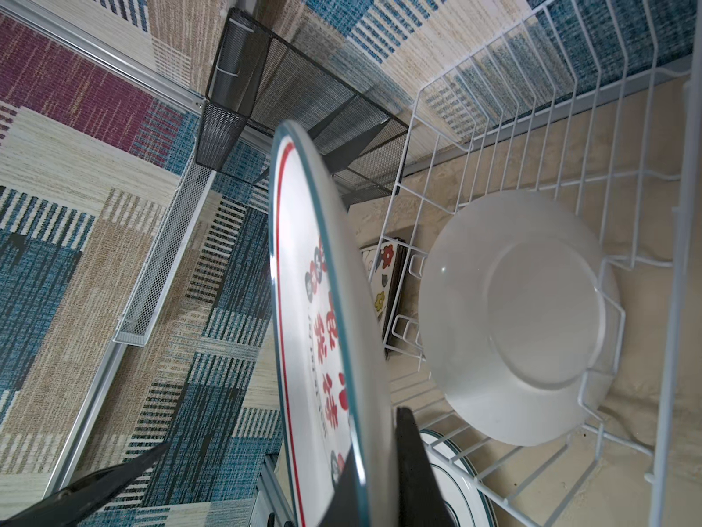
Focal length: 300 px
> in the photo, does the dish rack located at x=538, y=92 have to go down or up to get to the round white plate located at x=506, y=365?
Down
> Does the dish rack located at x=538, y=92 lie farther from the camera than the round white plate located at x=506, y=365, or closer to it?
Farther
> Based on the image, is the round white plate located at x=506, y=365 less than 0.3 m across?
Yes
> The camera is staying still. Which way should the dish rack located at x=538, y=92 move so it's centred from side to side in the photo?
Left
